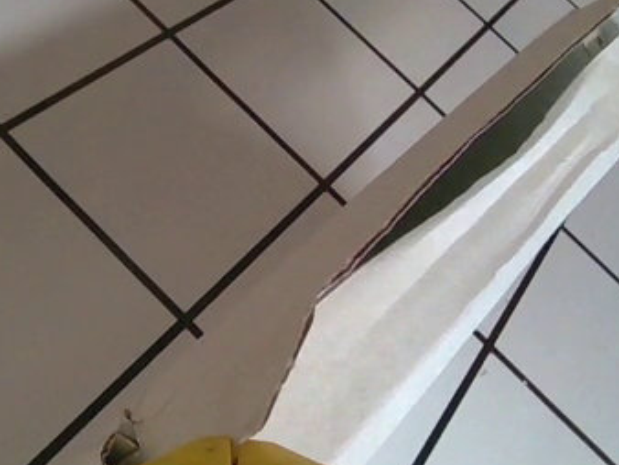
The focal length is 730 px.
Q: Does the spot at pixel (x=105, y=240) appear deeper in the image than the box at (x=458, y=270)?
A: Yes.
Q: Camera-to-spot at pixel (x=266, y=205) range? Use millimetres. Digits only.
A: 306
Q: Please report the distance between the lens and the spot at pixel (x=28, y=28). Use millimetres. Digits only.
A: 289
